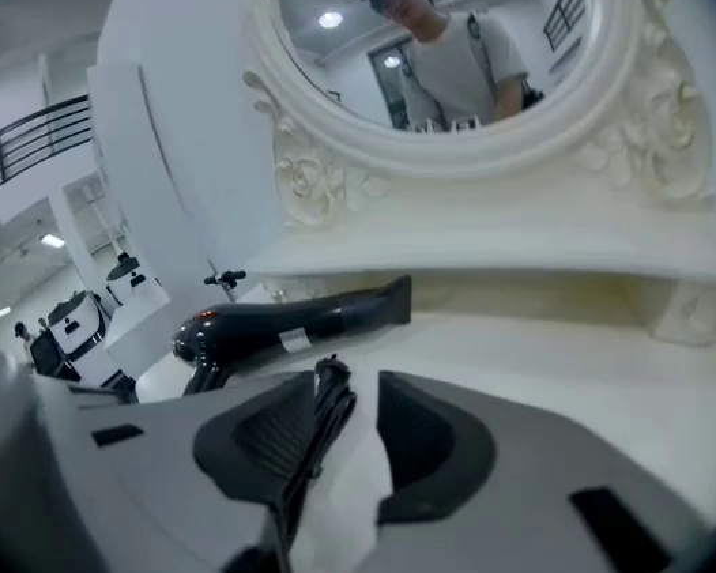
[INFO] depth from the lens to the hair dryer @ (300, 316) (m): 0.199
